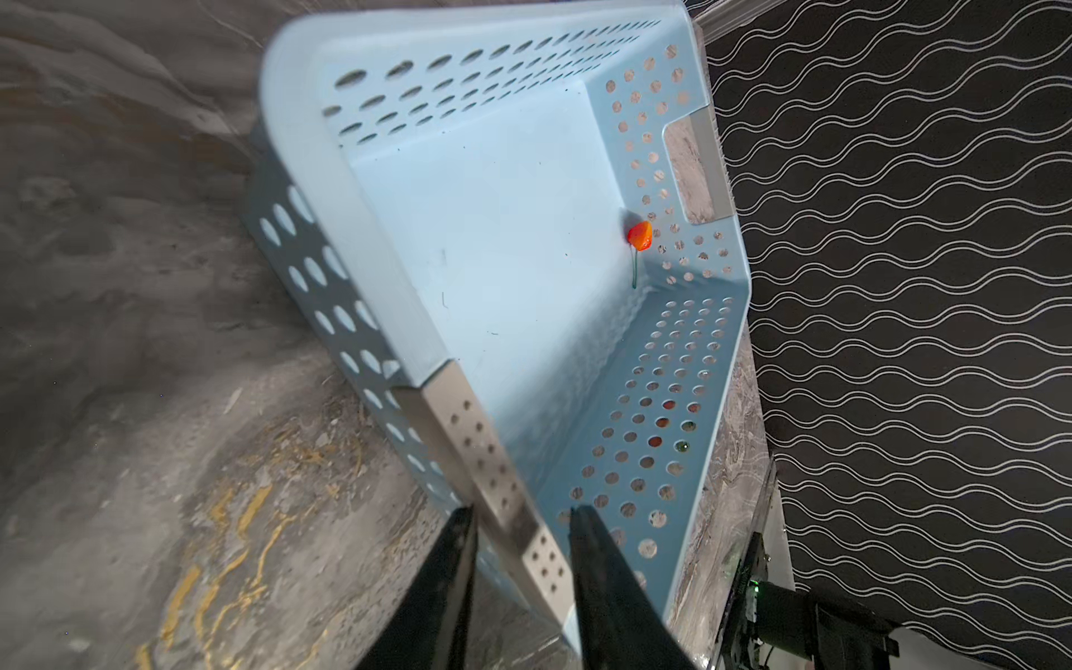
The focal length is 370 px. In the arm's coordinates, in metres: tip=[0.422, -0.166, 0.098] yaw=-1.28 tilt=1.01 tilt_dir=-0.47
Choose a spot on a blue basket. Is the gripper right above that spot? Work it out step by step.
Blue basket: at (463, 168)
Where the gripper would land: (505, 523)
Offset right in the picture: about 0.033 m (measured parallel to the ground, though from here the point appears left of the landing spot)
Offset up in the picture: about 0.141 m
Picture right, in the arm's axes = (cos(yaw), sin(yaw)) = (cos(-1.28), sin(-1.28)) = (0.287, -0.958)
Picture up, in the arm's axes = (-sin(yaw), cos(yaw)) = (0.958, 0.287)
Move = offset right * picture right + offset up * picture up = 0.033 * (0.287, -0.958) + 0.141 * (0.958, 0.287) = (0.145, 0.009) m
Target = tip + move = (0.422, -0.166) + (0.145, 0.009) = (0.567, -0.157) m
Distance to move = sqrt(0.145^2 + 0.009^2) = 0.145 m
Lined up (within 0.02 m)? 0.145 >= 0.02, so no
